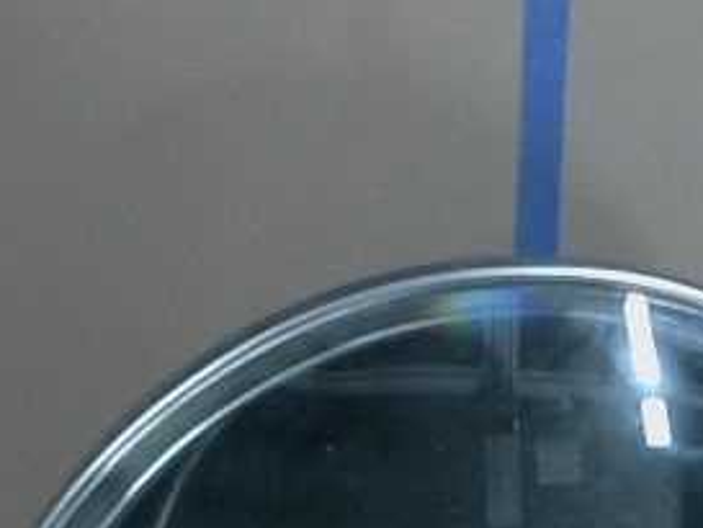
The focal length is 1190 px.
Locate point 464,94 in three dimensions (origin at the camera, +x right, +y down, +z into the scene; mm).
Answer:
(25, -37, 264)

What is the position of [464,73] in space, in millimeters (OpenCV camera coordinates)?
(25, -42, 264)

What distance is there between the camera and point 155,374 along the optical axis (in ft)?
0.87

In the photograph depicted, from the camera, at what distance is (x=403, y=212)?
0.869 feet

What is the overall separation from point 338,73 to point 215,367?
0.08 meters

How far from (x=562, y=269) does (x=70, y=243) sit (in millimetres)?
110

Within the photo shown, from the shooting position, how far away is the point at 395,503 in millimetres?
239

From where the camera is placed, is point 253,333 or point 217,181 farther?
point 217,181

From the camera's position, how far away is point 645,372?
0.750 feet

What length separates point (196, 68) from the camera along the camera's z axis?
0.868 feet

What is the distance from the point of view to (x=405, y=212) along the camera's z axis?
26.5 centimetres

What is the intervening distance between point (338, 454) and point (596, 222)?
7.9 cm

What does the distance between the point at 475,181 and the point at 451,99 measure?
0.061ft

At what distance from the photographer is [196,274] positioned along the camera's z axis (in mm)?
265

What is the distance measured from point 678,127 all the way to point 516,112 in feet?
0.12

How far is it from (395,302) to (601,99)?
0.263 feet

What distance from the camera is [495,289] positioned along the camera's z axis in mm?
218

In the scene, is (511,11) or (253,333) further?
(511,11)

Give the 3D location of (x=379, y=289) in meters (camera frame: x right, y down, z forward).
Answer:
(0.005, 0.005, 0.215)

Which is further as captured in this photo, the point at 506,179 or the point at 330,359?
the point at 506,179

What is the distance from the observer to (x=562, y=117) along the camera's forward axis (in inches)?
10.41
